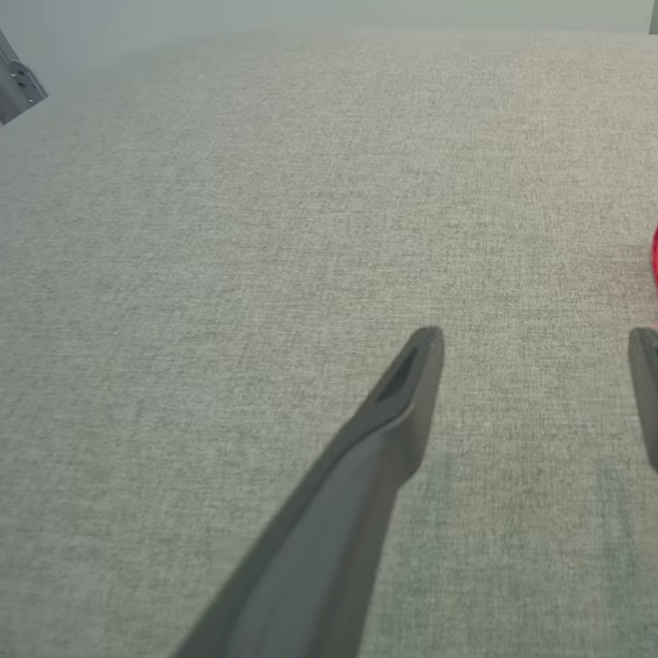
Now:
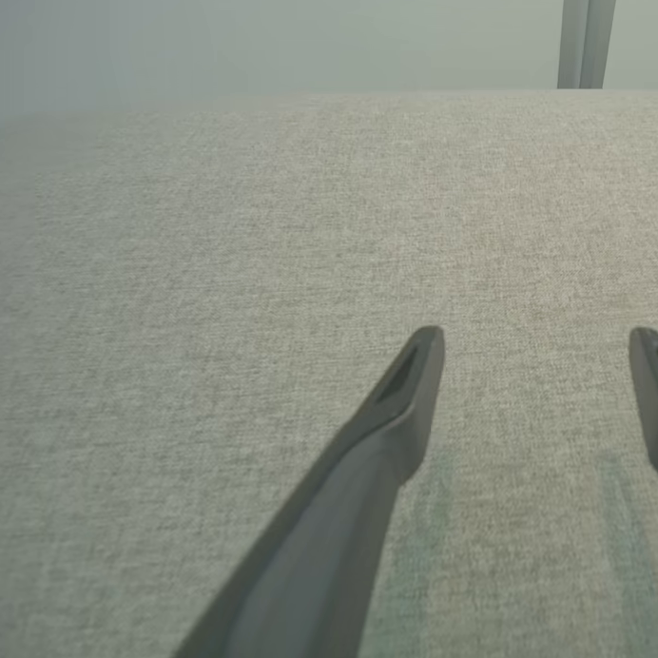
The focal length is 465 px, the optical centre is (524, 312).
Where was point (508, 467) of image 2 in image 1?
[632, 246]
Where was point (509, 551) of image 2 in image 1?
[634, 287]
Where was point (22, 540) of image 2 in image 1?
[310, 256]
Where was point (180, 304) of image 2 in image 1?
[389, 144]
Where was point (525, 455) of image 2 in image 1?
[644, 242]
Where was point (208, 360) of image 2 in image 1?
[417, 175]
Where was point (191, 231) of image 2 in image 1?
[385, 103]
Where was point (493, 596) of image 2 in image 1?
[625, 307]
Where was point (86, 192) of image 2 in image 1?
[295, 77]
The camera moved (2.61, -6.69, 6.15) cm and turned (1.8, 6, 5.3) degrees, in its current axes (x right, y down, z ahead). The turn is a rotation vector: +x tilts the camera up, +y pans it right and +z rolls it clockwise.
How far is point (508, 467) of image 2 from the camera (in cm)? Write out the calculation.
Same point in image 1: (632, 246)
Lens distortion: small
Corrected for the turn = (632, 246) rotated by (-1.8, -6, -5.3) degrees = (576, 255)
Disparity in y = 255 − 467 = -212 px
Pixels from centre = 255 − 312 = -57 px
Depth = (focal length × move down − pixels from centre × move ahead) / disparity = (465 × (-6.69) − (-57) × 6.15) / (-212) = (-3110.85 − (-350.55)) / (-212) = -2760.3 / (-212) = 13.0 cm
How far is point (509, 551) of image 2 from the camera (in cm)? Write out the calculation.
Same point in image 1: (634, 287)
Lens distortion: small
Corrected for the turn = (634, 287) rotated by (-1.8, -6, -5.3) degrees = (582, 294)
Disparity in y = 294 − 551 = -257 px
Pixels from centre = 294 − 312 = -18 px
Depth = (focal length × move down − pixels from centre × move ahead) / disparity = (465 × (-6.69) − (-18) × 6.15) / (-257) = (-3110.85 − (-110.7)) / (-257) = -3000.15 / (-257) = 11.7 cm
